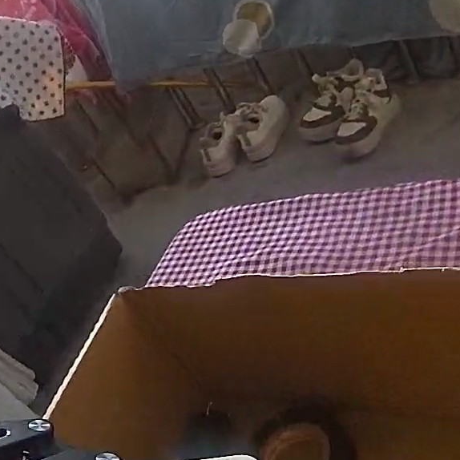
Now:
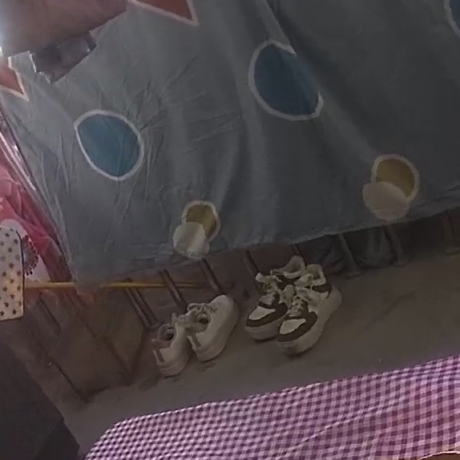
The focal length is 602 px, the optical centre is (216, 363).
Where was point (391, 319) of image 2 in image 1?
[455, 131]
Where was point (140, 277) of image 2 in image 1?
[185, 76]
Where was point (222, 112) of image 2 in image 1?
out of view
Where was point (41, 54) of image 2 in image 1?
out of view
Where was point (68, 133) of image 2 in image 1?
out of view
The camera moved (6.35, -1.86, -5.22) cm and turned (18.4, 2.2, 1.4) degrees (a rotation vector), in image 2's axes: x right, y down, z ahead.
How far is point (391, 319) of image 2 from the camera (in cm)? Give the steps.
In image 1: (455, 131)
Lens distortion: too large to triangulate
Estimated depth ≈ 131.8 cm
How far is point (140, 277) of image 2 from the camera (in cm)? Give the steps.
In image 1: (185, 76)
Lens distortion: too large to triangulate
Estimated depth ≈ 178.5 cm
